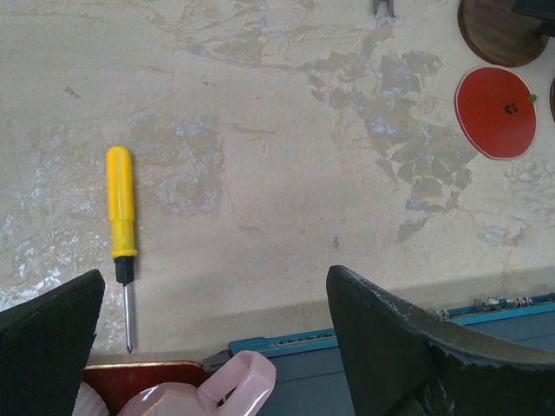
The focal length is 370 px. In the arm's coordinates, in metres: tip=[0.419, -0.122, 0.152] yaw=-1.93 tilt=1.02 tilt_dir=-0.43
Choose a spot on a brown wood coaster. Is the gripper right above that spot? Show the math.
Brown wood coaster: pixel (503, 39)
Going straight down, the gripper lands at: (206, 278)
Gap right in the image: about 0.267 m
Gap up in the image: about 0.217 m
Image right, in the arm's axes = (cos(yaw), sin(yaw)) = (cos(-1.93), sin(-1.93)) = (-0.352, -0.936)
Image up, in the arm's axes = (-sin(yaw), cos(yaw)) = (0.936, -0.352)
Move = gap right * image right + gap up * image up = 0.267 * (-0.352, -0.936) + 0.217 * (0.936, -0.352) = (0.109, -0.326) m
Target = tip + move = (0.419, -0.122) + (0.109, -0.326) = (0.528, -0.448) m
Distance to move = sqrt(0.109^2 + (-0.326)^2) = 0.344 m
Lined up (within 0.02 m)? 0.344 >= 0.02, so no
